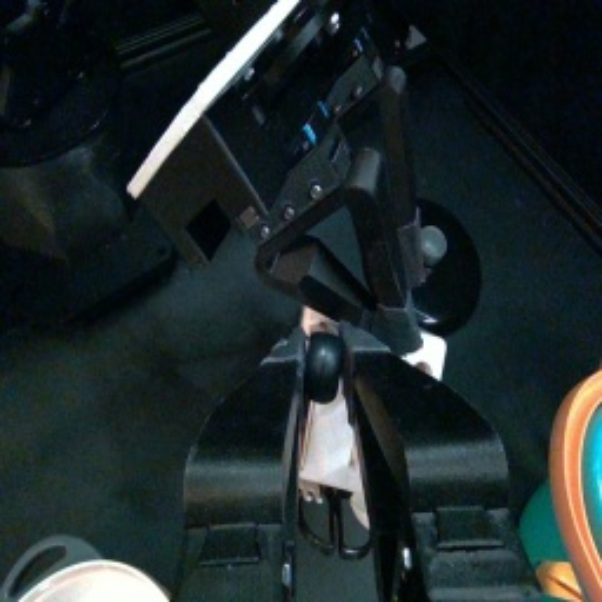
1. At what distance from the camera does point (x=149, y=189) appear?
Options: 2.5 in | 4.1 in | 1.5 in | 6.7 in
4.1 in
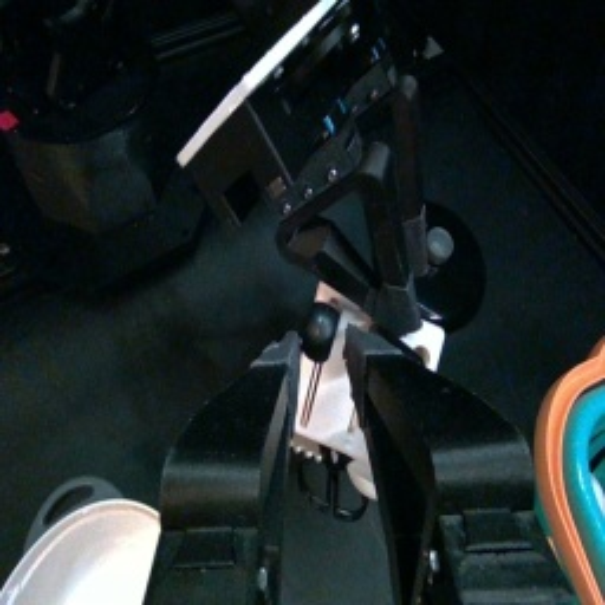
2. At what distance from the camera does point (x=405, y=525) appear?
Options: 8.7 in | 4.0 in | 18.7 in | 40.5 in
4.0 in
